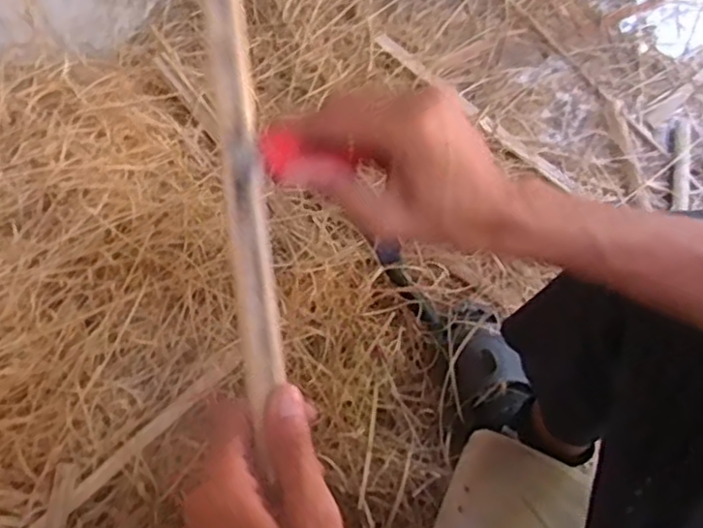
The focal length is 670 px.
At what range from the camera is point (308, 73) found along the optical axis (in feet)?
3.590

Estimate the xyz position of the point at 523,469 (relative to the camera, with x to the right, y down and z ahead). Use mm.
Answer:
(175, 208, 713)

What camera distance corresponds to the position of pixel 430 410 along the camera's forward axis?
3.030 ft

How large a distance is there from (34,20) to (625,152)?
93.5cm

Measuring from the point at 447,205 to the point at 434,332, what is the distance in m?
0.584

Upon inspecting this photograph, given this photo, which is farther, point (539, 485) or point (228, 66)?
point (539, 485)

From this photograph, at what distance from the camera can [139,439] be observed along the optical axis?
83.9 centimetres

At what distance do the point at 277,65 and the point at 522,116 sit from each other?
423mm

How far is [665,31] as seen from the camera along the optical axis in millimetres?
1181

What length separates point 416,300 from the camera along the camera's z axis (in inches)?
36.81

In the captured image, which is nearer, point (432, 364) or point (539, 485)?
point (539, 485)

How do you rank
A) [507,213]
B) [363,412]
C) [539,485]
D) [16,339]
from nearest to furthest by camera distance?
1. [507,213]
2. [539,485]
3. [16,339]
4. [363,412]

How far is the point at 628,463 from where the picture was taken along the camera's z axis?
1.929ft

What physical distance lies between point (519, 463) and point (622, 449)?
5.62 inches

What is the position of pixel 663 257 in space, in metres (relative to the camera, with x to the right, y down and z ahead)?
(0.187, -0.005, 0.414)

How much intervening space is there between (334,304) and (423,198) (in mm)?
514

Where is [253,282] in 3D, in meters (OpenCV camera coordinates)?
(-0.053, 0.009, 0.361)

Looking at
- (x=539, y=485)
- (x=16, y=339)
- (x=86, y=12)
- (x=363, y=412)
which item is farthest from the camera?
(x=86, y=12)

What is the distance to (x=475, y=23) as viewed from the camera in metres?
1.191

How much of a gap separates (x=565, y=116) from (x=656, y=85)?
0.163 m

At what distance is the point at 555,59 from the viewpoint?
1170 millimetres

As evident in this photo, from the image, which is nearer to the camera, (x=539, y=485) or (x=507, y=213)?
(x=507, y=213)

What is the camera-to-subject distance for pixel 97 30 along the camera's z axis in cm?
104.2
